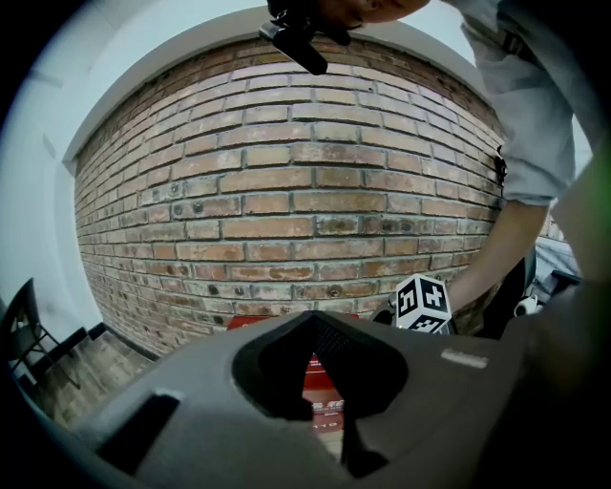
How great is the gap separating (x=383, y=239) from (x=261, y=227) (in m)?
0.319

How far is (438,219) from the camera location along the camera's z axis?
354mm

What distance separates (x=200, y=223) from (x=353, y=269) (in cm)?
43.5

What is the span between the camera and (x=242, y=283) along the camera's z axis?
37.6 centimetres

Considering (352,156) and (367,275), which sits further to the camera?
(367,275)

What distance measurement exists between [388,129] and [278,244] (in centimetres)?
43.1

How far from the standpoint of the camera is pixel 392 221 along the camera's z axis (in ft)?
1.155

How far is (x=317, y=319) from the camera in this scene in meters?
0.098

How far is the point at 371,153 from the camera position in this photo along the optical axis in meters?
0.315

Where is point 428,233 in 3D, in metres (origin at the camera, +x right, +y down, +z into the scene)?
(0.360, -0.030, 0.362)

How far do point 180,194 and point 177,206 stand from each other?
0.038 metres

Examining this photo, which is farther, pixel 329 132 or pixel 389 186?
pixel 389 186

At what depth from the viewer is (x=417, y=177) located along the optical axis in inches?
12.94

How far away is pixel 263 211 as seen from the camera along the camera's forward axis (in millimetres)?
338

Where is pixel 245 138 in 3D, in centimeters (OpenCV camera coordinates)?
(-15.8, -26.5, 29.9)

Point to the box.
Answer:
(320, 377)

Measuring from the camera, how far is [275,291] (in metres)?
0.381
